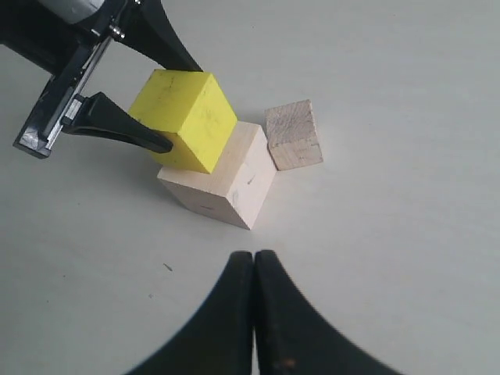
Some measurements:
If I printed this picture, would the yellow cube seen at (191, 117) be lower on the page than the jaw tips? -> No
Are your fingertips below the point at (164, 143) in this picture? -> Yes
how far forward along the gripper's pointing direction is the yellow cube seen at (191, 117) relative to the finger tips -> 189 millimeters
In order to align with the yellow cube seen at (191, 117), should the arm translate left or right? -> Left
